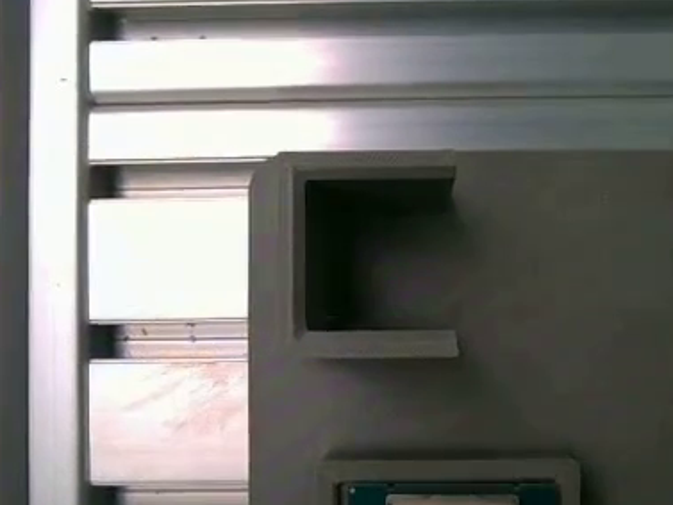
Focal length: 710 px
Would you say the grey tray at pixel <627, 418> sits under 5 inches away from the camera? True or false? -> false
Would you say point <81, 420> sits under 4 inches away from the camera? True or false? -> false
Would you say point <513, 454> sits under 3 inches away from the camera? True or false? -> false
Would you say point <511, 116> sits under 10 inches away from the camera? True or false? -> true
Would you say point <215, 263> sits under 5 inches away from the camera? True or false? -> false
Would you say point <59, 379> sits under 4.9 inches away from the camera? True or false? -> false
Estimate the distance from the camera to point <199, 111>. -> 7.3 inches
Q: distance between the grey tray at pixel <627, 418> and point <59, 379>? -> 5.5 inches
